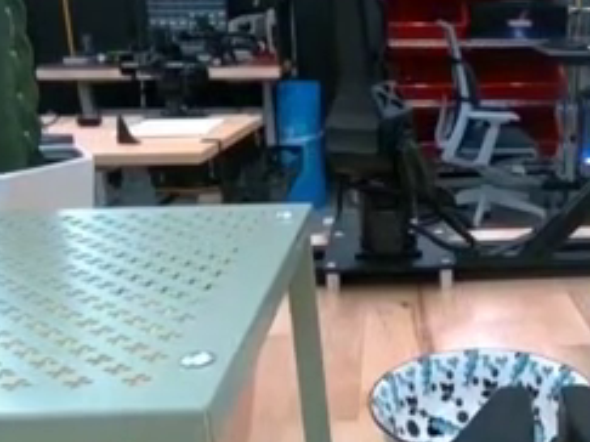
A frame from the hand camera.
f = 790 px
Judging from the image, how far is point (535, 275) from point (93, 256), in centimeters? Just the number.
50.4

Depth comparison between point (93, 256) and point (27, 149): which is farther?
point (27, 149)

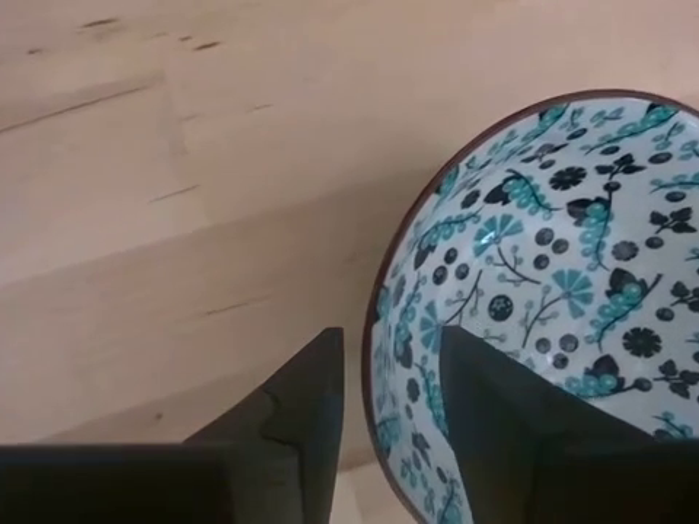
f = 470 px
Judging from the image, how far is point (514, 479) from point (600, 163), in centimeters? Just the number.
9.6

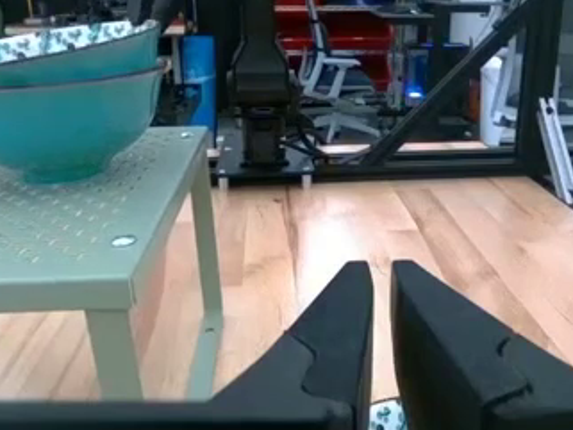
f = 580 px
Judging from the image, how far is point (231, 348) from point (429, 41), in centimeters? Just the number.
345.1

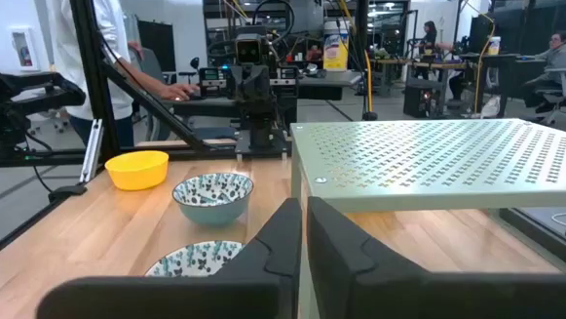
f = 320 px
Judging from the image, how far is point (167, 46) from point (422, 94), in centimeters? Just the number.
451.1

